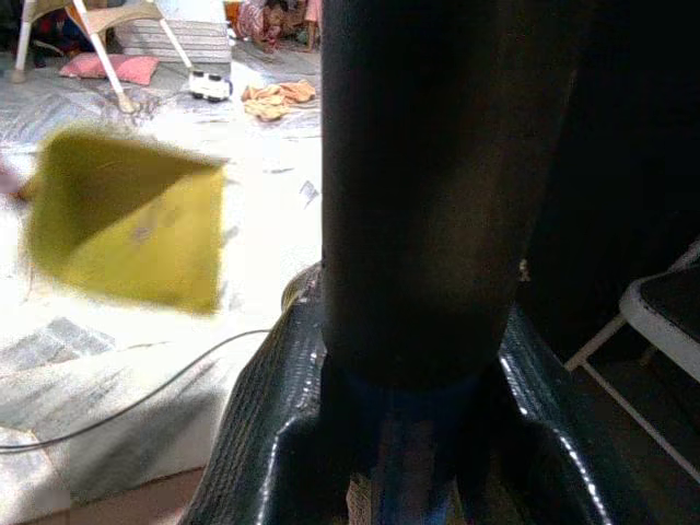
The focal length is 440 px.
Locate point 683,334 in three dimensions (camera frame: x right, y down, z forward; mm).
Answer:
(485, 112, 639)

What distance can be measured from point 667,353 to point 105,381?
1.047 metres

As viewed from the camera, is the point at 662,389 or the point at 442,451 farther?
the point at 662,389

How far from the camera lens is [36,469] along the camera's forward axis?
2.681ft

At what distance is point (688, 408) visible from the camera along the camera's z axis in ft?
2.740

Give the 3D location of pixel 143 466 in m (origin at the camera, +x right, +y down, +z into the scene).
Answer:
(-0.383, 0.395, 0.835)

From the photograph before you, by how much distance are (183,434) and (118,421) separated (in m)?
0.135

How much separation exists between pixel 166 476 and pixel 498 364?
0.931m

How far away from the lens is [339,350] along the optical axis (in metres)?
0.061

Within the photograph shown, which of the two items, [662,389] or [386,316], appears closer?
[386,316]

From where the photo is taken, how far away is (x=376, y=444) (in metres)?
0.064

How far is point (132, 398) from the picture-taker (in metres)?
0.929

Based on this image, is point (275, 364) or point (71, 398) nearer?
point (275, 364)

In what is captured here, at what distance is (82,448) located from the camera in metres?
0.849

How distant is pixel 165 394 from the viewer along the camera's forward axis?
3.096 ft

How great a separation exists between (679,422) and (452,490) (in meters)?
0.988

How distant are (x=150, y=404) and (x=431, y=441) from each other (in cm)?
99.8

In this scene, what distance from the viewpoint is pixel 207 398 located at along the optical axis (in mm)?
943

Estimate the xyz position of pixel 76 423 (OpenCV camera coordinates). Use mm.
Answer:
(-537, 331, 881)

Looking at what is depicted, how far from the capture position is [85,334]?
104.2 cm

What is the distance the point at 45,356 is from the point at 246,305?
451 millimetres
